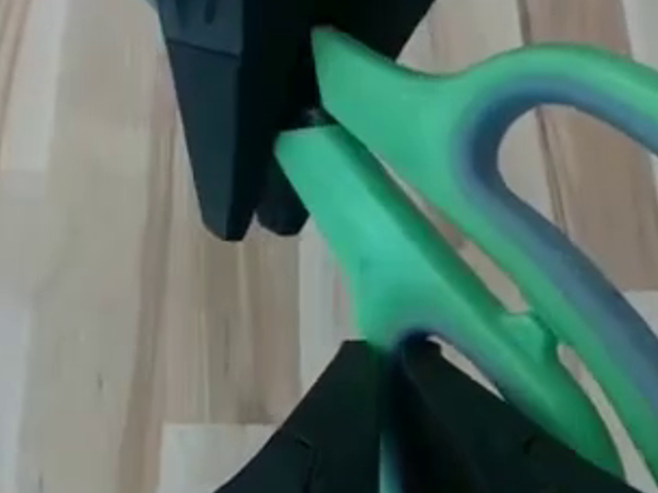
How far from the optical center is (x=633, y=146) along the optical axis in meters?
0.26

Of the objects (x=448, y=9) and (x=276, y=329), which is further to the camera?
(x=448, y=9)

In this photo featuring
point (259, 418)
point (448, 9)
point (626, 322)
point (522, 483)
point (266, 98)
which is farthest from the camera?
point (448, 9)

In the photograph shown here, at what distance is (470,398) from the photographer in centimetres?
8.4

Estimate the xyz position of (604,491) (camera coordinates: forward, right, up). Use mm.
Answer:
(62, 25, -22)

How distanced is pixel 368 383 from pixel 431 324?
15 millimetres

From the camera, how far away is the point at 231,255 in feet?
0.79

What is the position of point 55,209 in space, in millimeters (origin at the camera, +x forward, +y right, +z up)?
(243, -94, 13)

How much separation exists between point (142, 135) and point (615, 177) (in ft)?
0.56

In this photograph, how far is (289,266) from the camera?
240mm

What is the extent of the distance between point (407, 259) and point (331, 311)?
138 millimetres

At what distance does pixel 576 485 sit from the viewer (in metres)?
0.06

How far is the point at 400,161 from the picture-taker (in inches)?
3.92

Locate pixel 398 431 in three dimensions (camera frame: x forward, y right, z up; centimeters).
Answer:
(9.2, 0.9, -2.4)

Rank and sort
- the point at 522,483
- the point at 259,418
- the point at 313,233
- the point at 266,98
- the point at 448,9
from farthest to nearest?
the point at 448,9 → the point at 313,233 → the point at 259,418 → the point at 266,98 → the point at 522,483

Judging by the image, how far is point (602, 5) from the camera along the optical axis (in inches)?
11.04

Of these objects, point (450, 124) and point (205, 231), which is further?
point (205, 231)

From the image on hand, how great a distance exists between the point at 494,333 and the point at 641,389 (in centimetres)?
1.9

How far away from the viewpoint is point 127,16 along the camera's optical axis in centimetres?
26.9

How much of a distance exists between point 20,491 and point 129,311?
2.49 inches

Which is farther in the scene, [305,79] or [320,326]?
[320,326]

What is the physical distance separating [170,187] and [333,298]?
0.227 ft

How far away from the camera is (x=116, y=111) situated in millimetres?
256
